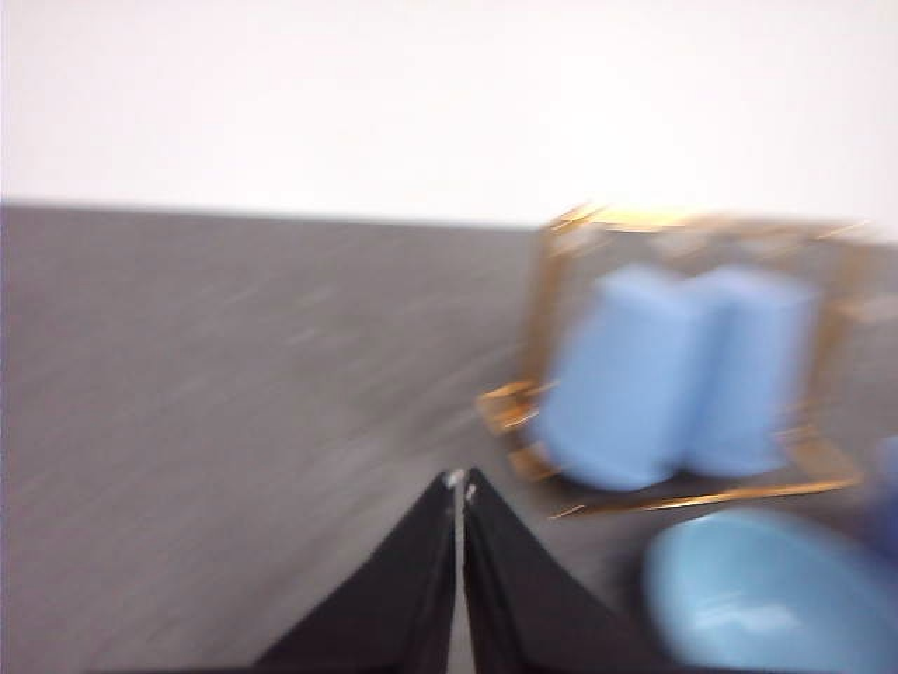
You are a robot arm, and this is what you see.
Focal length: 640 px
Give the horizontal offset in the image from the fingertips to the teal bowl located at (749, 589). Measure in cm. Round it. Answer: Right by 15 centimeters
up or down, end-effector frame, gripper line to the teal bowl, how far
Measure in cm. Round it. Answer: Down by 17 centimeters
How far does the arm still need to advance before the fingertips are even with the teal bowl? Measure in cm. Round it. Answer: 17 centimeters
